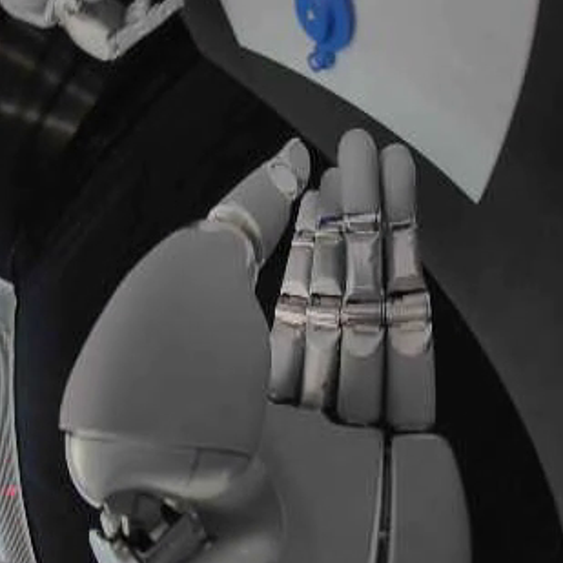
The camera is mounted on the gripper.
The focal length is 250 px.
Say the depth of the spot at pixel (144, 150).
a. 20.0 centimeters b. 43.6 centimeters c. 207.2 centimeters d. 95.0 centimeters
d
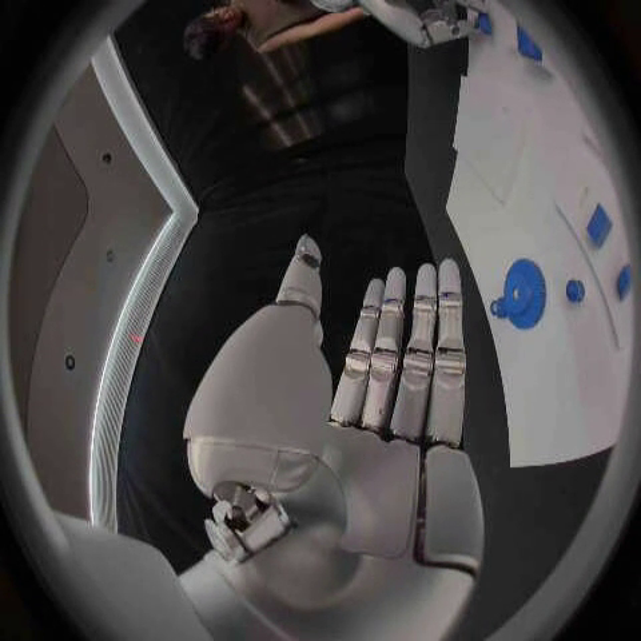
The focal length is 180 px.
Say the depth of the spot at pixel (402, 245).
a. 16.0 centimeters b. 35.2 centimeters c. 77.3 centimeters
c
